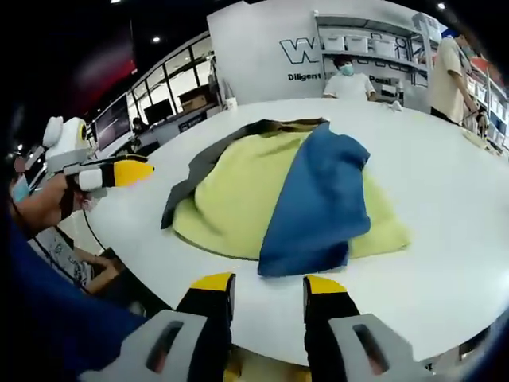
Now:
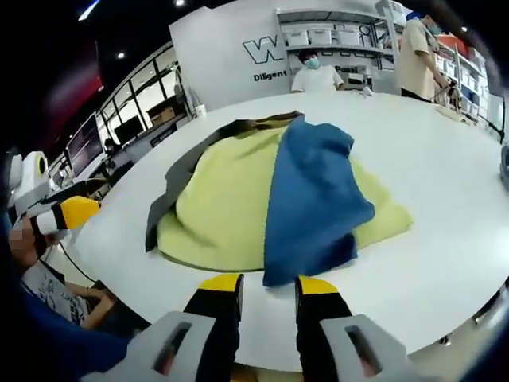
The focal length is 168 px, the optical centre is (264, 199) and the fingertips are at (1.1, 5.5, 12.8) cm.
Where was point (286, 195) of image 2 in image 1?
[294, 198]
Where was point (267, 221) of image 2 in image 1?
[272, 219]
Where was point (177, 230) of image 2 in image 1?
[193, 214]
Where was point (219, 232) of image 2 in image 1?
[229, 222]
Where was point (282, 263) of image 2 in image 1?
[277, 258]
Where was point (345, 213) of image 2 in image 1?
[345, 223]
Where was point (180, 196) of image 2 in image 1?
[199, 184]
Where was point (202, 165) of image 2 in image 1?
[224, 158]
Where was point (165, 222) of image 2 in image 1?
[183, 206]
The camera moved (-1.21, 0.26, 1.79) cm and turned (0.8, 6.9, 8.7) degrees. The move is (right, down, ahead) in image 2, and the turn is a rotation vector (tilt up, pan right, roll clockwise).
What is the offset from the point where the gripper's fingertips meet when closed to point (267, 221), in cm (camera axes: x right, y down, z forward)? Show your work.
Same point in image 1: (272, 219)
Lens distortion: small
Corrected for the turn = (272, 219) rotated by (-0.8, -6.9, -8.7) degrees = (255, 221)
Parallax in x = 255 - 267 = -12 px
Pixels from centre = 255 - 264 = -9 px
Depth = (focal length * move right - pixels from centre * move ahead) / parallax = (168 * (-1.21) - (-9) * 1.79) / (-12) = (-203.28 - (-16.11)) / (-12) = -187.17 / (-12) = 15.6 cm
Right of the camera = (x - centre x) * depth / focal length = (267 - 264) * 15.6 / 168 = 0.3 cm
Down from the camera = (y - centre y) * depth / focal length = (221 - 199) * 15.6 / 168 = 2.0 cm
Offset = (right, down, depth) - fingertips = (0.3, 2.0, 15.6) - (1.1, 5.5, 12.8) = (-0.8, -3.5, 2.8) cm
Between the fingers? no
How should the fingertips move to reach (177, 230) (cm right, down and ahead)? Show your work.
Same point in image 1: (193, 214)
Lens distortion: too large to triangulate
Depth ≈ 19.5 cm
Right of the camera ≈ -11.3 cm
Down from the camera ≈ 4.1 cm
Offset = (right, down, depth) - fingertips = (-11.3, 4.1, 19.5) - (1.1, 5.5, 12.8) = (-12.4, -1.4, 6.7) cm
Between the fingers? no
